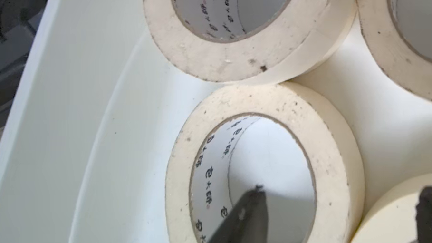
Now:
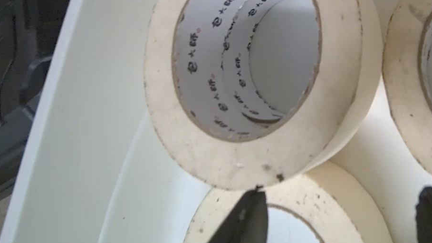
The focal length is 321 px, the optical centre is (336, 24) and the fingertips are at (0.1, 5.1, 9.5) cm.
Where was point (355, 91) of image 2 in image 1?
out of view
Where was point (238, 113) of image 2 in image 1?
[226, 35]
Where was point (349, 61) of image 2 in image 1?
out of view
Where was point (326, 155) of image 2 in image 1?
[304, 61]
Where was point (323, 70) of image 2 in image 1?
out of view
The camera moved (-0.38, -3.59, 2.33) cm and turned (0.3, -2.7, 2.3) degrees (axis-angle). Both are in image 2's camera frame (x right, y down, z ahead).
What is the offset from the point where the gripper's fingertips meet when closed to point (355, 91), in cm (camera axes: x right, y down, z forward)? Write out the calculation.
In image 1: out of view, so can't triangulate
Depth ≈ 12.5 cm
Right of the camera ≈ 0.7 cm
Down from the camera ≈ 2.4 cm
From the fingertips = (right, down, depth) − fingertips = (0.7, 2.4, 12.5) − (0.1, 5.1, 9.5) = (0.6, -2.7, 3.0) cm
Between the fingers? no
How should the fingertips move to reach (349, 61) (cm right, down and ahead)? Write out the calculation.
In image 1: out of view, so can't triangulate
Depth ≈ 12.8 cm
Right of the camera = (x − centre x) × depth ÷ focal length = (349 − 336) × 12.8 ÷ 321 = 0.5 cm
Down from the camera = (y − centre y) × depth ÷ focal length = (61 − 24) × 12.8 ÷ 321 = 1.5 cm
From the fingertips = (right, down, depth) − fingertips = (0.5, 1.5, 12.8) − (0.1, 5.1, 9.5) = (0.4, -3.6, 3.3) cm
Between the fingers? no
